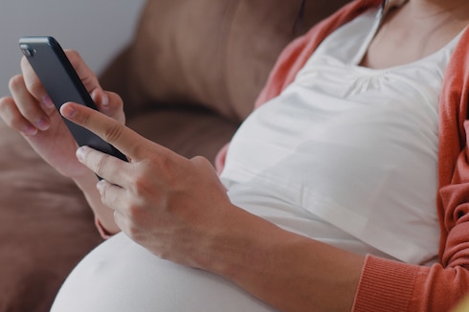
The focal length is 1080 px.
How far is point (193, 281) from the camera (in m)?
0.857
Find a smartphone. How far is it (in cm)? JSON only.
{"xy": [63, 86], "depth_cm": 90.2}
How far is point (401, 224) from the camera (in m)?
0.885
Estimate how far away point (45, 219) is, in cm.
122.5
